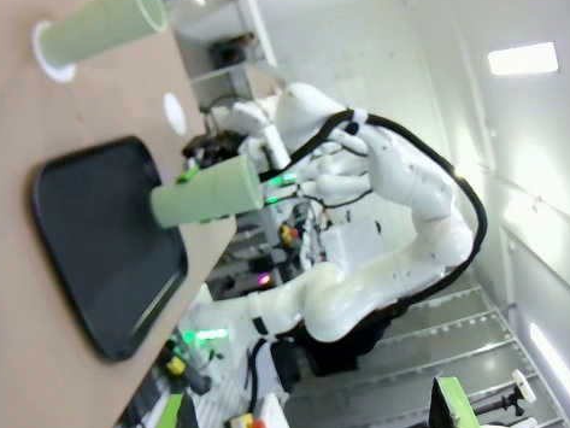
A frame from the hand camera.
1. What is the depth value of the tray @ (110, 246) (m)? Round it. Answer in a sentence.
The z-distance from the camera to the tray @ (110, 246) is 0.6 m.
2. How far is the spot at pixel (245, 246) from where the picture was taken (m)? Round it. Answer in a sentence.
The spot at pixel (245, 246) sits 3.0 m from the camera.
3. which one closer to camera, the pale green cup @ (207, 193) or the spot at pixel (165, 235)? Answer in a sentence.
Of the pale green cup @ (207, 193) and the spot at pixel (165, 235), the lower depth value goes to the pale green cup @ (207, 193).
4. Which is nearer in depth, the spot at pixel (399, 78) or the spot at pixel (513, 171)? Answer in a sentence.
Between the spot at pixel (399, 78) and the spot at pixel (513, 171), the one that comes first in depth is the spot at pixel (513, 171).
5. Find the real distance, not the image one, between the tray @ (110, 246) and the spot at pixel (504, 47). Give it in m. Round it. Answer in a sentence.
The straight-line distance between the tray @ (110, 246) and the spot at pixel (504, 47) is 3.6 m.
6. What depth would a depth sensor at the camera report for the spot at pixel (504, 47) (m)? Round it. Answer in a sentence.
The distance between the lens and the spot at pixel (504, 47) is 3.2 m.
